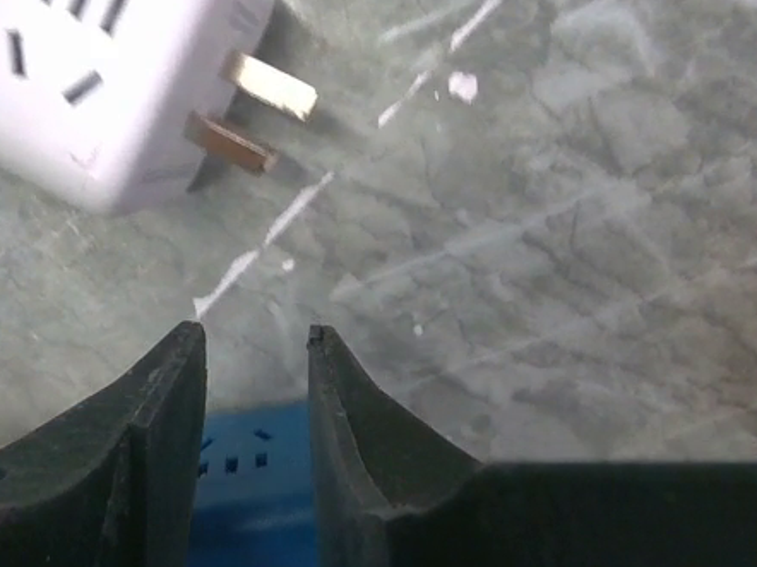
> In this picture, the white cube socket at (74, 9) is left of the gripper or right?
Going by the photo, left.
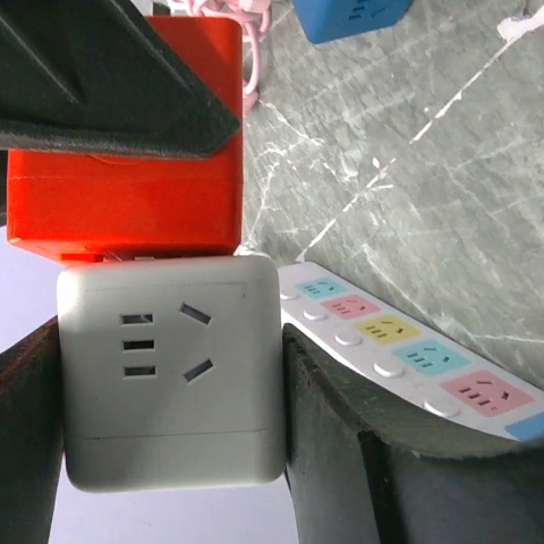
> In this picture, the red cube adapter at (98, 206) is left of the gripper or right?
Going by the photo, left.
